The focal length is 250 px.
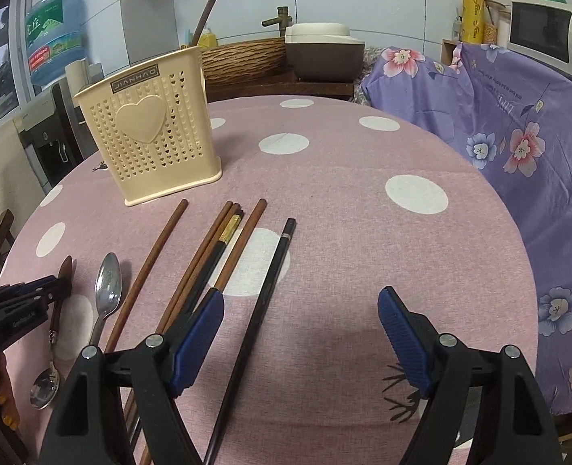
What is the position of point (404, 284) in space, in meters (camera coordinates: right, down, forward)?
(0.084, 0.038, 0.160)

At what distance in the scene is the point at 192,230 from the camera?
21.9 centimetres

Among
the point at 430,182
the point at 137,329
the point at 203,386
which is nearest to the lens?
the point at 203,386

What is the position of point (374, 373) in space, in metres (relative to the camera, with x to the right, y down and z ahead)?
(0.050, 0.082, 0.120)

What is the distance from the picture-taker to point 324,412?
0.108m

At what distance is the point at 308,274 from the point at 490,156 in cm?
74.6

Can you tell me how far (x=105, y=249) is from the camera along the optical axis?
8.36 inches

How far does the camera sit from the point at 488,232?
18.1cm

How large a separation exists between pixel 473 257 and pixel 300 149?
0.788 feet

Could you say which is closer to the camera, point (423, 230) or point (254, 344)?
point (254, 344)

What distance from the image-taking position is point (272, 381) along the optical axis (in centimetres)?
12.4

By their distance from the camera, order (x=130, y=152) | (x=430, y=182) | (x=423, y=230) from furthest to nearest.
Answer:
1. (x=430, y=182)
2. (x=130, y=152)
3. (x=423, y=230)

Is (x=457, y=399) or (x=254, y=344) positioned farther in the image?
(x=254, y=344)

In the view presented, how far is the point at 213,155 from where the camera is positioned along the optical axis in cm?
25.9

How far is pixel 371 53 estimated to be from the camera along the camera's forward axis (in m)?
0.664

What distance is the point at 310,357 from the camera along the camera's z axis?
133mm

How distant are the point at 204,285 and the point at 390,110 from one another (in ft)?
2.122

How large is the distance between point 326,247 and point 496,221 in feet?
0.613

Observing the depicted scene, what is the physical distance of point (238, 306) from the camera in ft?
0.531

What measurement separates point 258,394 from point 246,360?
0.023m

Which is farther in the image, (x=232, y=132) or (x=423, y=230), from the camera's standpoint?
(x=232, y=132)

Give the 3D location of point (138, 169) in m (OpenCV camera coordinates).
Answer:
(-0.166, -0.069, 0.236)

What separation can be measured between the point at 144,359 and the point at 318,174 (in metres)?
0.242
